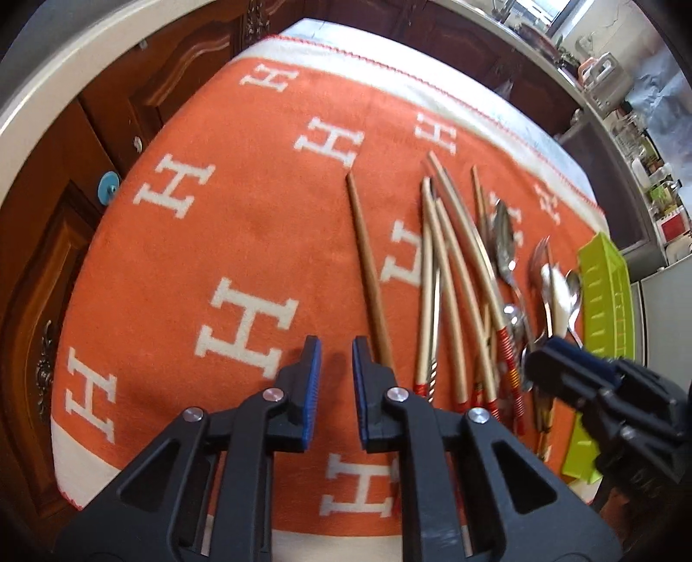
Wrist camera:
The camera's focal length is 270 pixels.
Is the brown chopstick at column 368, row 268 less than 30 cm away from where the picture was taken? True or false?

true

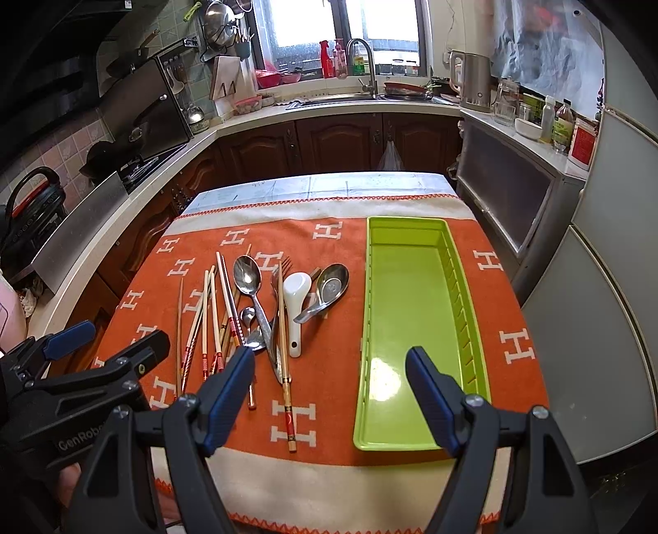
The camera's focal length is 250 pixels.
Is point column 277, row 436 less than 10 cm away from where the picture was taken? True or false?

false

